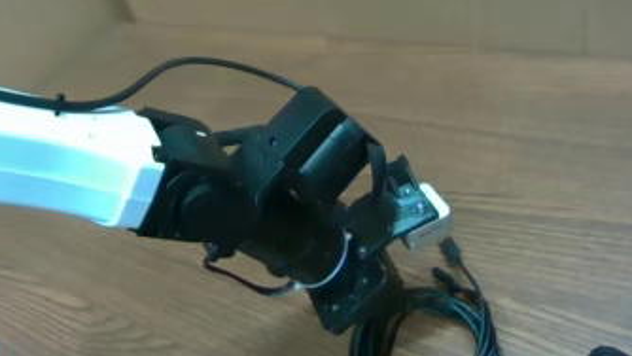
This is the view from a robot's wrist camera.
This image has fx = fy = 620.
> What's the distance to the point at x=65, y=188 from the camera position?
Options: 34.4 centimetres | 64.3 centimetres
34.4 centimetres
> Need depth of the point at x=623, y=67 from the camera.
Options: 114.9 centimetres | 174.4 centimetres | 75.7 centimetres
75.7 centimetres
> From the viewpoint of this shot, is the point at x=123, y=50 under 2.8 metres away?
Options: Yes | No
Yes
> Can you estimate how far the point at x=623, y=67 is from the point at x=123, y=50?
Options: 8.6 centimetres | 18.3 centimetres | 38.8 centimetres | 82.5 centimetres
82.5 centimetres
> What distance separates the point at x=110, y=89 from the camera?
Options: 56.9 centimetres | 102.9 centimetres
102.9 centimetres
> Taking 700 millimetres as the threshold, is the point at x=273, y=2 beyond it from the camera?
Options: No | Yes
Yes
